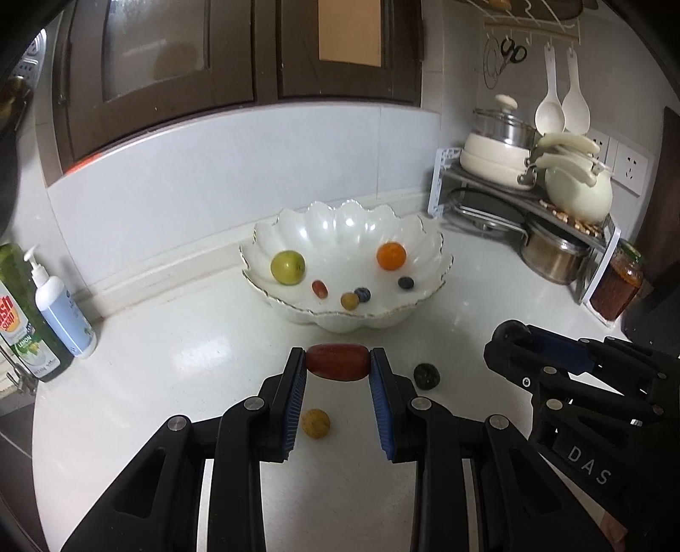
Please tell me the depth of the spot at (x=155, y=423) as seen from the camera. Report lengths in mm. 204
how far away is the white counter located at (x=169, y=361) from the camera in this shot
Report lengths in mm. 271
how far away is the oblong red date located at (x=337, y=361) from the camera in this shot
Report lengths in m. 0.114
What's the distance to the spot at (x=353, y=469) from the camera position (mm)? 189
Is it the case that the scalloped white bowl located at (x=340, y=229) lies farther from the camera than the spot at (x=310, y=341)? yes
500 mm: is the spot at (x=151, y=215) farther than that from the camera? no
